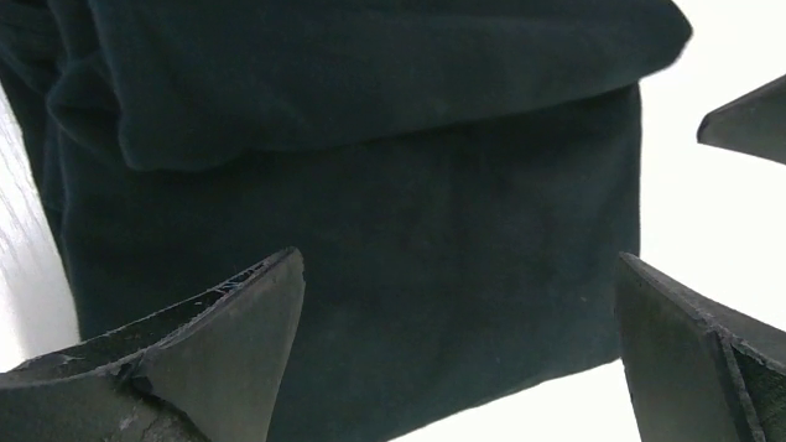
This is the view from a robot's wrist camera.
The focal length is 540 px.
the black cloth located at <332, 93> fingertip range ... 7 cm
